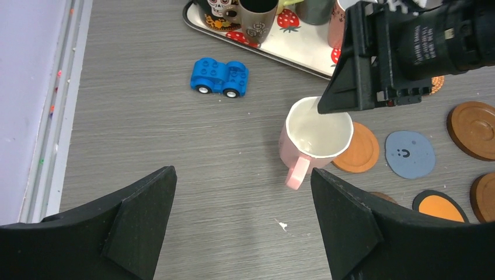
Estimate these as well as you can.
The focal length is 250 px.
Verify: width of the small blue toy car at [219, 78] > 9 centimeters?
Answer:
no
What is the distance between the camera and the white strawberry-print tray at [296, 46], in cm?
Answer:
48.8 centimeters
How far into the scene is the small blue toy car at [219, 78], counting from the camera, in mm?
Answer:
414 millimeters
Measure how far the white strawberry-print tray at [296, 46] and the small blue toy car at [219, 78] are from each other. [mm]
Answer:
179 millimeters
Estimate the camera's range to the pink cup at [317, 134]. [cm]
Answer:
34.4 centimeters
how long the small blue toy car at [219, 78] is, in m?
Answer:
0.092 meters
